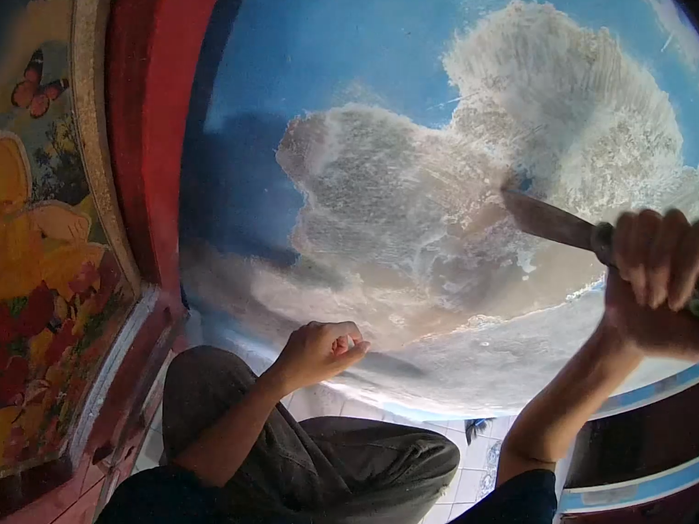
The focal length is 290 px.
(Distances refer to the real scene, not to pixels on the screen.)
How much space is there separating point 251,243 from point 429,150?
0.277 m

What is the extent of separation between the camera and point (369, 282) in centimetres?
37.1

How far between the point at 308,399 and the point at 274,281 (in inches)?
25.57

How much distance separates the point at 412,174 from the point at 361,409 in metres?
1.018

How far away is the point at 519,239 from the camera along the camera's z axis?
0.784 feet

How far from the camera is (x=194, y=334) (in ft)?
2.728

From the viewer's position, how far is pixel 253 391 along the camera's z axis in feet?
0.999

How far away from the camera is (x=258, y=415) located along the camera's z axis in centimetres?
29.7

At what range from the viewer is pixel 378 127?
0.656ft

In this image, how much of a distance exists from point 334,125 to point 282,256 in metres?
0.218

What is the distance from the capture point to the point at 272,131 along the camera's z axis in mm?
225

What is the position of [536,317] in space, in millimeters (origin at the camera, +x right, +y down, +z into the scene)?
(262, 75, 327)

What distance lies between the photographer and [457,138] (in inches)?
7.34

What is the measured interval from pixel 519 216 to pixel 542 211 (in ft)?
0.134

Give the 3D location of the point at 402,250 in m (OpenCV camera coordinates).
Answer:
(0.057, -0.012, 0.303)

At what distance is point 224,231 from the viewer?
0.380 m

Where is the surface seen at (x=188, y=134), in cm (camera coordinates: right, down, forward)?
(-16.8, -13.7, 24.4)

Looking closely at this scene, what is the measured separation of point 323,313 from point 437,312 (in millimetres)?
199
